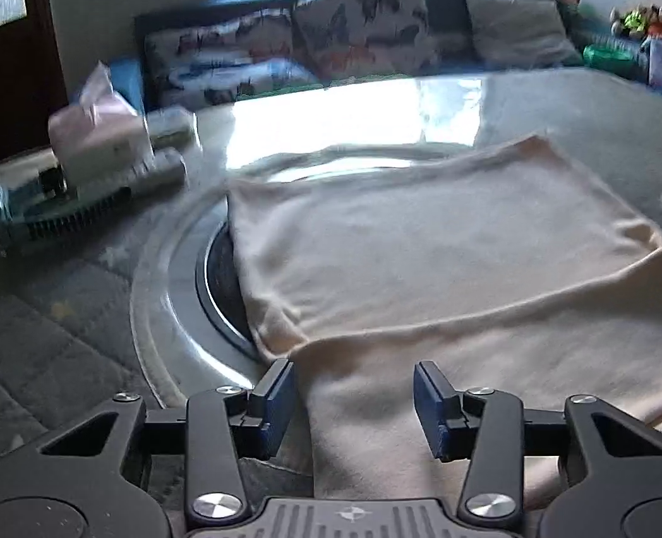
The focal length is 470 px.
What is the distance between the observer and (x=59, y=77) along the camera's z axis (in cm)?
176.4

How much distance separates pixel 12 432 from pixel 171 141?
0.35m

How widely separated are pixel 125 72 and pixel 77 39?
588 mm

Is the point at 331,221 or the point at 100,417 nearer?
the point at 100,417

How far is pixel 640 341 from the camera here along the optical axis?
19.8cm

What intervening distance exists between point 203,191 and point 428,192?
183mm

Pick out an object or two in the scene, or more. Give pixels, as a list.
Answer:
- round metal ring [163,293]

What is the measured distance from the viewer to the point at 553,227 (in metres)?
0.31

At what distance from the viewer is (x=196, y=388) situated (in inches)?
8.52

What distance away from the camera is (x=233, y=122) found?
1.674 feet

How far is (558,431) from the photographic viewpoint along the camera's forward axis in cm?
8.9

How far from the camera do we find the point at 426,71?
6.403ft

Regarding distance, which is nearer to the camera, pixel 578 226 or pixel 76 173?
pixel 578 226

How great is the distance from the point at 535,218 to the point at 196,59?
1.74 meters

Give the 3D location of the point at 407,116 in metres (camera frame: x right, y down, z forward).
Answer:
(0.084, -0.169, 0.498)

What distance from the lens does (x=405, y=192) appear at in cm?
35.8

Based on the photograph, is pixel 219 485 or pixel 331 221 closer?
pixel 219 485

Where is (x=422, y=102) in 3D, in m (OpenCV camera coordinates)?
(0.109, -0.202, 0.538)
